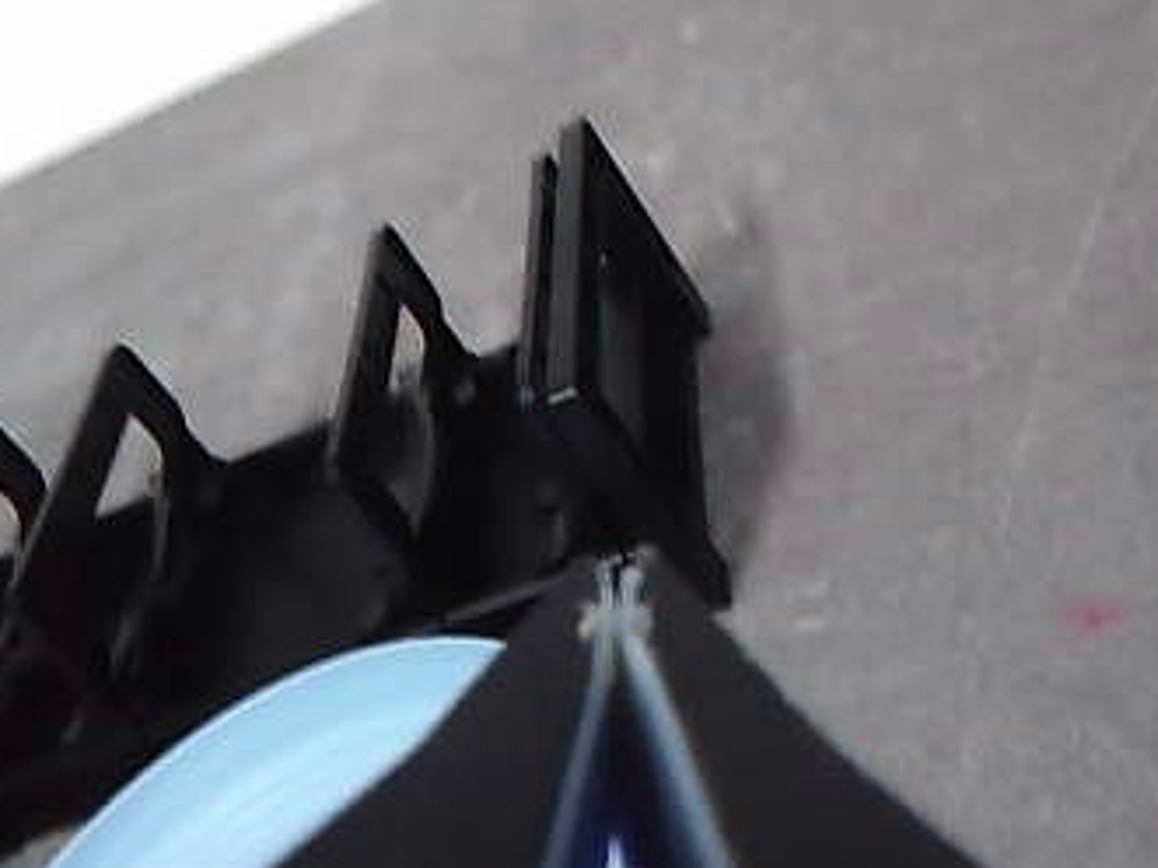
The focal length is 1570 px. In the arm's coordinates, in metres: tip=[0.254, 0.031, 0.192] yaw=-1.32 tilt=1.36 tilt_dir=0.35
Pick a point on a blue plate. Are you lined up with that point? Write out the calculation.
Blue plate: at (260, 775)
Where the gripper would land if it went straight down: below the image
Offset right in the image ~ -0.174 m
Offset up in the image ~ 0.157 m
Image right, in the arm's axes = (cos(yaw), sin(yaw)) = (cos(-1.32), sin(-1.32)) = (0.248, -0.969)
Image up, in the arm's axes = (-sin(yaw), cos(yaw)) = (0.969, 0.248)
Move = offset right * image right + offset up * image up = -0.174 * (0.248, -0.969) + 0.157 * (0.969, 0.248) = (0.109, 0.208) m
Target = tip + move = (0.254, 0.031) + (0.109, 0.208) = (0.363, 0.239) m
Distance to move = sqrt(0.109**2 + 0.208**2) = 0.235 m
Lined up (within 0.02 m)? 0.235 >= 0.02, so no
